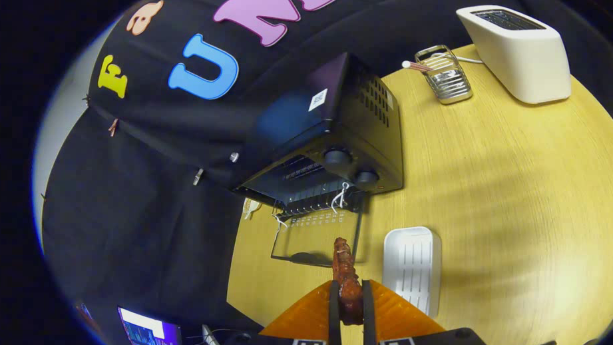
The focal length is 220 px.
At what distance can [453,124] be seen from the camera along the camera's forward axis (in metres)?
0.31

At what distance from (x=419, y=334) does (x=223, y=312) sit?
137.2 cm

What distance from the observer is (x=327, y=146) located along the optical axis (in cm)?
26.7

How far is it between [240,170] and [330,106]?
25.5 cm

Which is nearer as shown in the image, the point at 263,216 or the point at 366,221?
the point at 366,221

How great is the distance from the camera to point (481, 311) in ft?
0.47

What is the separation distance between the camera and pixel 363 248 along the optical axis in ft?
1.12

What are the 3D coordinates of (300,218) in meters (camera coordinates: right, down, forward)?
(-0.017, 0.126, 0.513)

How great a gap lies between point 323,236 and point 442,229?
23.8 cm

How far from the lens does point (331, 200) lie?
40.1cm

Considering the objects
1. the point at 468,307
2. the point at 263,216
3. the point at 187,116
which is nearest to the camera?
the point at 468,307

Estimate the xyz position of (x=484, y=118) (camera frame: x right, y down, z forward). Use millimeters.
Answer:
(282, -115, 261)

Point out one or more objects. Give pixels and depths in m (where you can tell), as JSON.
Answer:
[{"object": "table", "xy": [515, 212], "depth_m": 0.171}, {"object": "lit screen", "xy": [149, 342]}, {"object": "food", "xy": [347, 272]}, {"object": "white ribbed tray", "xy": [412, 266], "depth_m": 0.225}, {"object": "white toaster", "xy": [515, 52]}, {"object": "small metal rack", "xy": [445, 74]}]

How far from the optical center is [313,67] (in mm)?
658

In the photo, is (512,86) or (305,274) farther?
(305,274)

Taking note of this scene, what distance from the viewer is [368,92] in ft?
1.08

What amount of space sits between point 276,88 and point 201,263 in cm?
109.4

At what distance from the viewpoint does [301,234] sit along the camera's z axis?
484 millimetres
